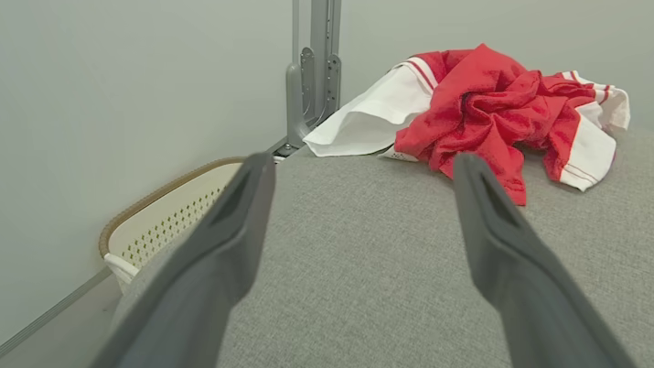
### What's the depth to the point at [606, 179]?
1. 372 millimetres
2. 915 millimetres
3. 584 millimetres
1. 372 millimetres

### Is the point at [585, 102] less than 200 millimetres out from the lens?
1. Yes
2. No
2. No

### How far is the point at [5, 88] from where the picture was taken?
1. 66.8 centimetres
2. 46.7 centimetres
2. 46.7 centimetres

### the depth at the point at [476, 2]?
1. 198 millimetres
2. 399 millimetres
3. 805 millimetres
3. 805 millimetres

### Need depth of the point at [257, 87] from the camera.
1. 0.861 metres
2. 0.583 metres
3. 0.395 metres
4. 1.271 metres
1. 0.861 metres

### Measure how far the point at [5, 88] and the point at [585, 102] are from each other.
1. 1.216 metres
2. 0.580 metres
2. 0.580 metres

